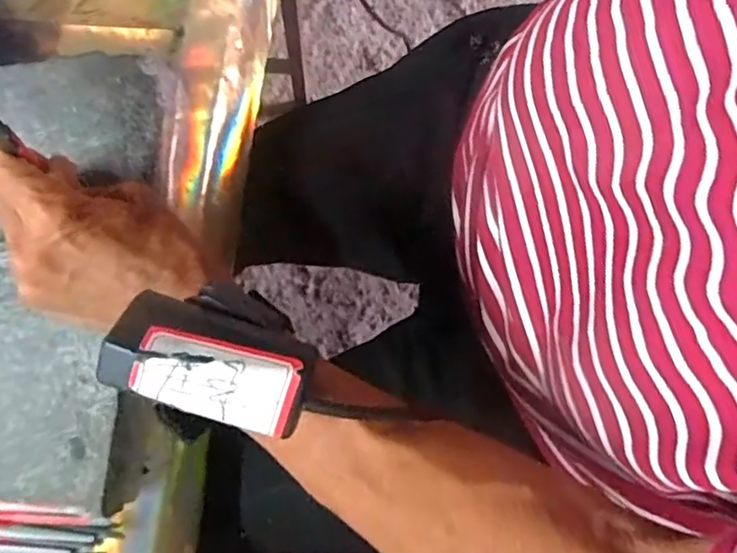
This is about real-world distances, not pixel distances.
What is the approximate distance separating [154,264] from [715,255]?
20.2 cm

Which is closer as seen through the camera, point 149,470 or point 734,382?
point 734,382

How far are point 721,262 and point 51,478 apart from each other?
0.295m

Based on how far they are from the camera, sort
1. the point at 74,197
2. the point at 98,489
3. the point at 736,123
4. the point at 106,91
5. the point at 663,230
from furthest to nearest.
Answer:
the point at 106,91 → the point at 98,489 → the point at 74,197 → the point at 663,230 → the point at 736,123

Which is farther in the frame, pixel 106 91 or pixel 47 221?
pixel 106 91

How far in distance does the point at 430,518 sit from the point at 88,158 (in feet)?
0.845

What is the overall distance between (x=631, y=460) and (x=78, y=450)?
243 mm

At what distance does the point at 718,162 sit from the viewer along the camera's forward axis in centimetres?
19.9

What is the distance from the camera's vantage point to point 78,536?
1.129 feet

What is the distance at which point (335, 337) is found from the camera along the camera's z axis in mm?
910

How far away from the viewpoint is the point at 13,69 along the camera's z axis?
1.144 feet

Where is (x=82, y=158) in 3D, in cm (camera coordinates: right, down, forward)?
(-16.2, -6.7, 33.8)

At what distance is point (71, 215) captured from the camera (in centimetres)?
23.8

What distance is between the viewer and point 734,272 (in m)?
0.188

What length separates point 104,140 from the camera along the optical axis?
0.343 metres

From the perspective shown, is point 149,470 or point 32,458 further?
point 149,470

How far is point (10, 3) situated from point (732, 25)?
0.456 metres

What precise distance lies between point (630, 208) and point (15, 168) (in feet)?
0.771

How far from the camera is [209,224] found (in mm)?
415

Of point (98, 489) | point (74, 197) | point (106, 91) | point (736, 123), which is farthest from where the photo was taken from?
point (106, 91)

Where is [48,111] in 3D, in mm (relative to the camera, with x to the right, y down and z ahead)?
(-185, -96, 344)

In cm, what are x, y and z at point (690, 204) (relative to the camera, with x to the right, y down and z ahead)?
(10.4, -2.4, 20.6)

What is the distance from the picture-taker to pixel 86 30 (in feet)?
1.381
